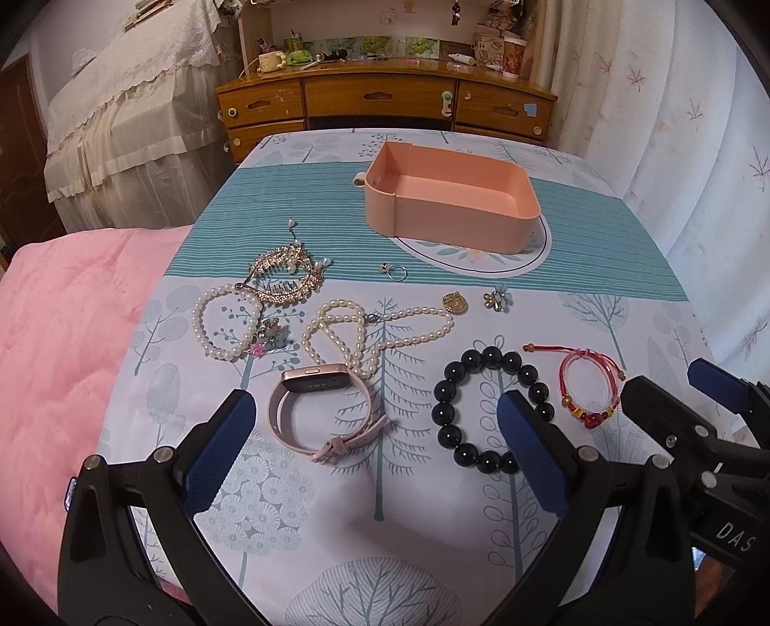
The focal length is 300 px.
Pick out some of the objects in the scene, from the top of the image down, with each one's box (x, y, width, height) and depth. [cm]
- yellow mug: [258, 52, 29, 21], 78.2 cm
- wooden desk: [217, 59, 339, 103], 76.3 cm
- pink plastic box: [354, 142, 187, 112], 33.0 cm
- white pearl bracelet: [192, 284, 72, 77], 20.9 cm
- gold pendant: [442, 291, 26, 24], 23.3 cm
- red string bracelet: [523, 343, 103, 86], 16.1 cm
- black bead bracelet: [431, 346, 124, 128], 16.4 cm
- pink smartwatch: [269, 364, 118, 98], 17.9 cm

